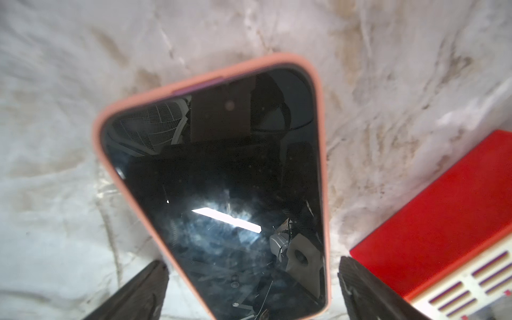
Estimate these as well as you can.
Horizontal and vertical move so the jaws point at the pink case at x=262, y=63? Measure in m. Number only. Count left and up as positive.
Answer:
[-0.003, +0.090]
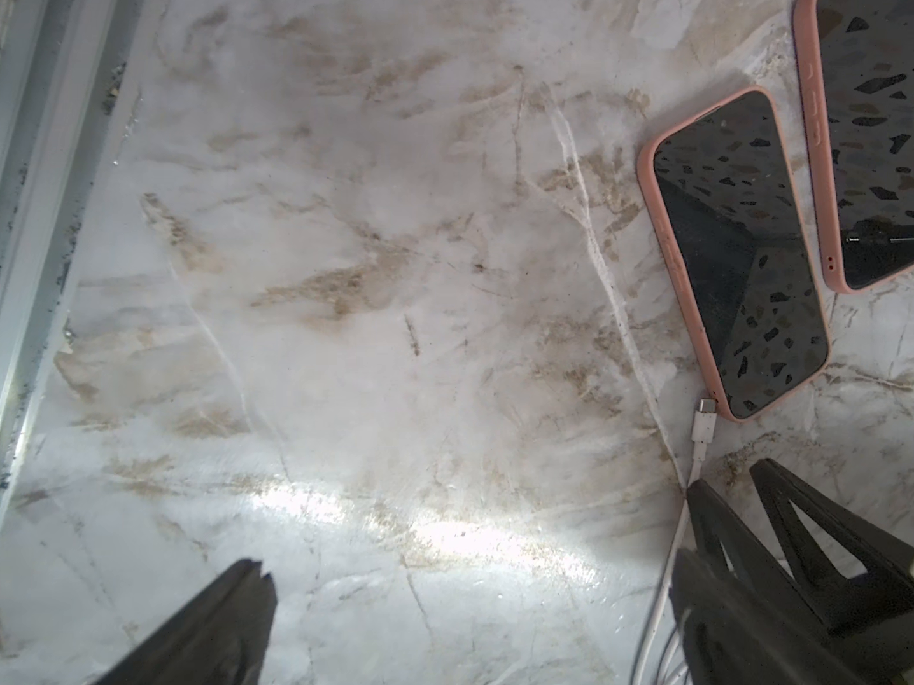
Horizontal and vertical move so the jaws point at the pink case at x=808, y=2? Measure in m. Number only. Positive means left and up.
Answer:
[-0.161, +0.128]
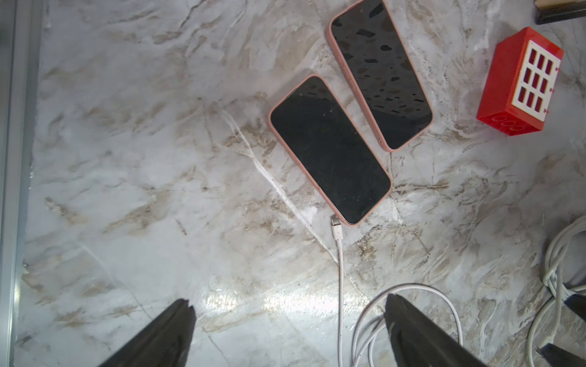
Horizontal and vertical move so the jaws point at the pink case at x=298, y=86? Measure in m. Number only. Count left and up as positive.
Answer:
[-0.009, +0.082]
